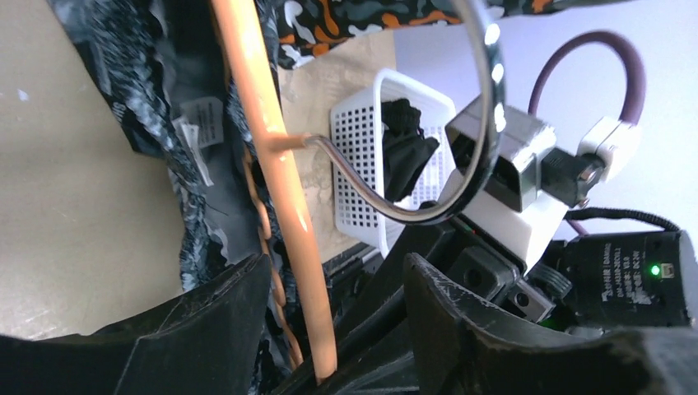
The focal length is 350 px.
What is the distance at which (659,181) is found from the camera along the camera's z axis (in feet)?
1.918

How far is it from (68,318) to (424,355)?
0.938 ft

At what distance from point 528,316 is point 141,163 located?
314 millimetres

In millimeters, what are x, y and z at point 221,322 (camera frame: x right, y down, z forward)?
(-35, 31, 91)

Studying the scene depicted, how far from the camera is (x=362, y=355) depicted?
0.158 meters

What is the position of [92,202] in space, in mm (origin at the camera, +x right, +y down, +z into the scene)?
(-205, 1, 274)

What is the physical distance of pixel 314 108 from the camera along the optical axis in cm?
50.8

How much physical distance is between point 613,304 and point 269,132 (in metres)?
0.187

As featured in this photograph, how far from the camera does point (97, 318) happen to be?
27.8 cm

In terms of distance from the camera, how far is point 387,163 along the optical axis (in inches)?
20.32

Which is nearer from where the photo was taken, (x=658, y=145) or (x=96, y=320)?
(x=96, y=320)

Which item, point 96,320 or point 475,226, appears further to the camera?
point 96,320

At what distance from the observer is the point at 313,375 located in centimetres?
15.8

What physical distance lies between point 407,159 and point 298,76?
0.643 ft

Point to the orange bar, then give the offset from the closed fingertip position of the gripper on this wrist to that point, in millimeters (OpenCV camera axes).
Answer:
[280, 164], offset (-18, -37, -27)

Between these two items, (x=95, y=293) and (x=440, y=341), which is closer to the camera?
(x=440, y=341)

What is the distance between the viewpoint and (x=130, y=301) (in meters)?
0.298

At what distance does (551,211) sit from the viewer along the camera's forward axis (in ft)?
0.498
